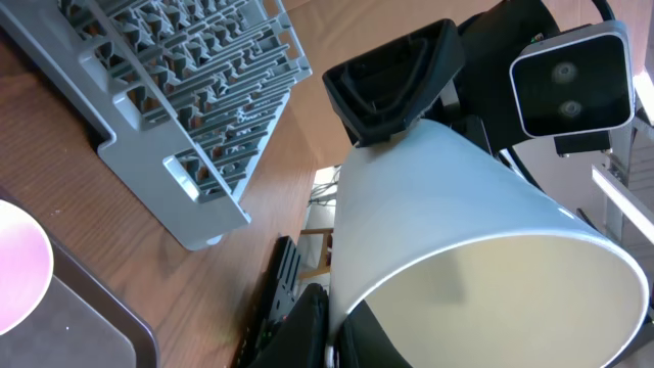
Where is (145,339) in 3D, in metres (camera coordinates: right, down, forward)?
(-0.178, 0.150, 0.317)

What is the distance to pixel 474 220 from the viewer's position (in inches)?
2.61

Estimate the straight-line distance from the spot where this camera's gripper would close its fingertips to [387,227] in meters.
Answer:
0.034

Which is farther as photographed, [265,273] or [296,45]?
[296,45]

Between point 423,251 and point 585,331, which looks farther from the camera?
point 585,331

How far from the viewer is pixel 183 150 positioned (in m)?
0.326

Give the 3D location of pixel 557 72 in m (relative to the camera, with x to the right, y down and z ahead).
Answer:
(0.104, -0.051, 0.150)

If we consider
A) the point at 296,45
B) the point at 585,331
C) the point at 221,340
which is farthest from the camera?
the point at 296,45

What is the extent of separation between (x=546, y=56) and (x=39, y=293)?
28.9 cm

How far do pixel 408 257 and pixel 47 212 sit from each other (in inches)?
13.09

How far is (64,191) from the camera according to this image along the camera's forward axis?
296 mm

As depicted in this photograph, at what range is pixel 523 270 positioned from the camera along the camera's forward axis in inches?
4.04

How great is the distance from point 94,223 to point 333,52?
2.137 ft

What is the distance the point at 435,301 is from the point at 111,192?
0.342 metres

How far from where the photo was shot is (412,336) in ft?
0.382

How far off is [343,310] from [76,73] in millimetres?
331

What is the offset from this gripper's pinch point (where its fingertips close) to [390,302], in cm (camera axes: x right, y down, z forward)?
(2.4, 1.0, 2.7)

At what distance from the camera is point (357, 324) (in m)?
0.068

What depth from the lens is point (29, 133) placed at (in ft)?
0.921

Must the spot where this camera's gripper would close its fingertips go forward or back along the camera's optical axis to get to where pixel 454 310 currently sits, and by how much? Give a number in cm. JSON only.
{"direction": "forward", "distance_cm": 2.2}

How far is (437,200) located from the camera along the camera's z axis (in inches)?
2.97

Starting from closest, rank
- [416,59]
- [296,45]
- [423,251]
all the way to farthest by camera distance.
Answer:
[423,251], [416,59], [296,45]

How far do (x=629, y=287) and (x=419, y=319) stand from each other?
0.063 metres

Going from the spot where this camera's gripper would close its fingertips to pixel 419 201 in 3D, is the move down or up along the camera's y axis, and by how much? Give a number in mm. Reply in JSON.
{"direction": "up", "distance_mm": 30}

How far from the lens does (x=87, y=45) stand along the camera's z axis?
27.5 cm

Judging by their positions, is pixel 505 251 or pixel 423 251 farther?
pixel 505 251

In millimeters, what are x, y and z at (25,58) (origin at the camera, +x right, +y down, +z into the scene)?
(-271, -112, 293)
